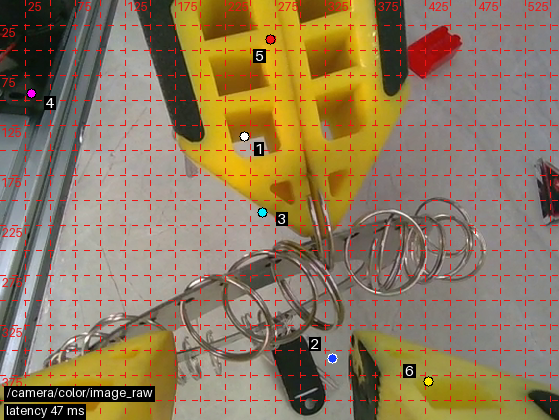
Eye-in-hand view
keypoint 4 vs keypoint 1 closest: Keypoint 1.
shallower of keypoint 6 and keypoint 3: Keypoint 6.
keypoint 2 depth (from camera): 26.3 cm.
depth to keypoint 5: 7.8 cm.
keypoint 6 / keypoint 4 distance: 32.8 cm.
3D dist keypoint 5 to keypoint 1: 2.3 cm.
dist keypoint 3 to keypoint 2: 11.0 cm.
